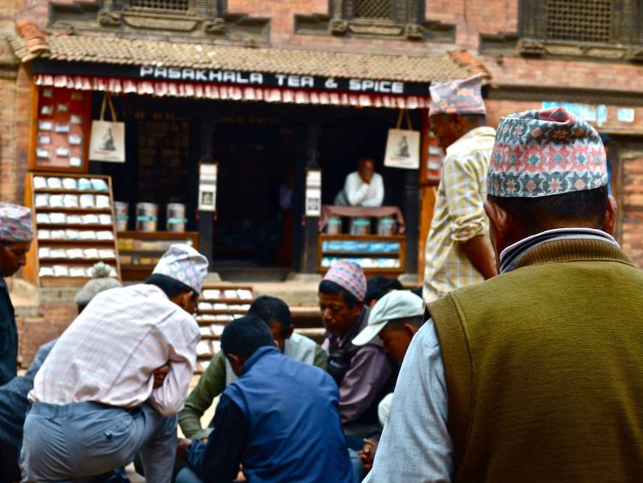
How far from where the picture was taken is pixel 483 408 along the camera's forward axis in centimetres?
176

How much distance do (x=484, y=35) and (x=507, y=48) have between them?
0.40 metres

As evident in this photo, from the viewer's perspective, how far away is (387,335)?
498 centimetres

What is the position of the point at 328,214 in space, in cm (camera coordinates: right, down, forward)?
(10, -39, 1383)

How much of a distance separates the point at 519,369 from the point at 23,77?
1198 cm

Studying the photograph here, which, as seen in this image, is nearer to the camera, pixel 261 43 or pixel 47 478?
pixel 47 478

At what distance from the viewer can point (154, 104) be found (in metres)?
13.2

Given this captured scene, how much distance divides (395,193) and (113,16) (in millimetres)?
4797

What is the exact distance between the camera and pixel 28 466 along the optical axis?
14.8 feet

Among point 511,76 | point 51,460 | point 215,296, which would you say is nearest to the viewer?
point 51,460

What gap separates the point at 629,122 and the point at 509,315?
14.0 meters

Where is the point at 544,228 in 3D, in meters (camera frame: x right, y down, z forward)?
(0.44, -0.03, 1.93)

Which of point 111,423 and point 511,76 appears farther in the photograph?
point 511,76

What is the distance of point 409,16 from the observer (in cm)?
1433

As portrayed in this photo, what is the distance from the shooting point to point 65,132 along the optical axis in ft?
41.1

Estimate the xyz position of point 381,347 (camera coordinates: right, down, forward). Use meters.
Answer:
(0.35, 0.62, 5.70)

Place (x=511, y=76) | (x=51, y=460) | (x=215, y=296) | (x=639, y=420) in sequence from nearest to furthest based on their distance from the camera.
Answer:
(x=639, y=420) < (x=51, y=460) < (x=215, y=296) < (x=511, y=76)

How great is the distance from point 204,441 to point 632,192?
11050 millimetres

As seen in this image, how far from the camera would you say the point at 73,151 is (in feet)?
41.2

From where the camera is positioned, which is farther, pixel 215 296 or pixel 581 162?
pixel 215 296

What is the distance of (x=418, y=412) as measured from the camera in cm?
179

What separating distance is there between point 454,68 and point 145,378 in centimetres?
990

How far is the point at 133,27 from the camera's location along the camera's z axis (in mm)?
13296
